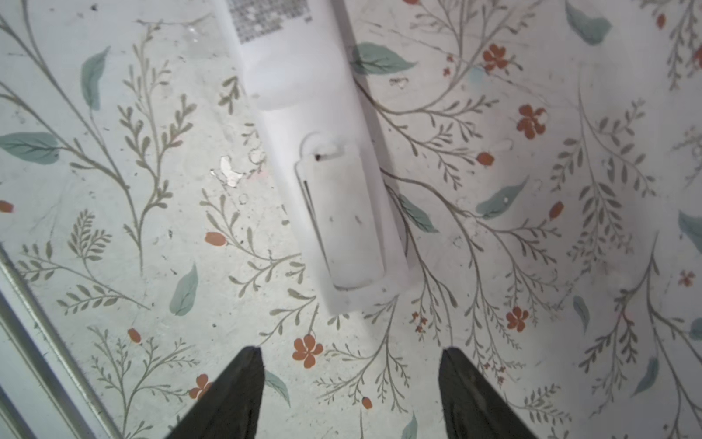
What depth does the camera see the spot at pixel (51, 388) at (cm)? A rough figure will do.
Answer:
17 centimetres
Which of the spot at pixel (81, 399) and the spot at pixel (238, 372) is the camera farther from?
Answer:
The spot at pixel (81, 399)
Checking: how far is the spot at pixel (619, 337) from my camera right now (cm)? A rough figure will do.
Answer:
18 centimetres
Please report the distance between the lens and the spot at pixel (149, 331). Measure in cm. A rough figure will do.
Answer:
17 centimetres
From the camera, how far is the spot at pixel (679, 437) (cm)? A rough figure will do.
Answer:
20 centimetres
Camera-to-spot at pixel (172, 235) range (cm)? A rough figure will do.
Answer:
15 centimetres
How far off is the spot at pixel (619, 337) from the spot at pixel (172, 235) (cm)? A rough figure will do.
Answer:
26 centimetres
